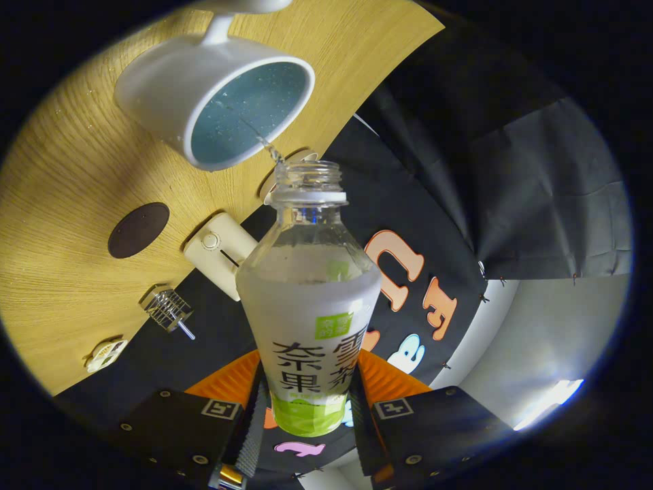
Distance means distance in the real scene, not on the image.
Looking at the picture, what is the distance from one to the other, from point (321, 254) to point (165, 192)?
0.720ft

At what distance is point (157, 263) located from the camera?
30.7 cm

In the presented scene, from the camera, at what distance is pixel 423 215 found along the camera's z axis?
1.00 m

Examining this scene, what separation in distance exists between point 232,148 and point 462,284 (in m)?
1.38

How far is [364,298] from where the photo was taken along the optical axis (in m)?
0.08

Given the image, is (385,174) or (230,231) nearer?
(230,231)

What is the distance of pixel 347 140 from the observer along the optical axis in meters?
0.88

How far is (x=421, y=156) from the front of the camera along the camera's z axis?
0.85 meters

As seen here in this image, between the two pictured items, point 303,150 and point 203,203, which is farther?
point 303,150

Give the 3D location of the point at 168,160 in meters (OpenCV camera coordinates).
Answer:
(-0.145, -0.094, 0.156)

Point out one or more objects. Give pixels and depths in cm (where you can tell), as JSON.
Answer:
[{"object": "white cup", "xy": [209, 95]}, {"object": "wooden table", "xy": [59, 204]}, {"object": "dark round coaster", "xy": [138, 229], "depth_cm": 18.9}, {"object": "clear plastic bottle", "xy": [308, 299]}]

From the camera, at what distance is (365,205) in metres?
0.86

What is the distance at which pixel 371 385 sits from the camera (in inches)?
3.34

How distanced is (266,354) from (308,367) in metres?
0.02

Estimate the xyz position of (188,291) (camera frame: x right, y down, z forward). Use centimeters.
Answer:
(-39.8, 15.2, 54.3)

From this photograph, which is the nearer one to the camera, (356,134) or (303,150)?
(303,150)

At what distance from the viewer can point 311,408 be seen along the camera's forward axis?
96mm

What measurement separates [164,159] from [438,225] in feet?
3.77
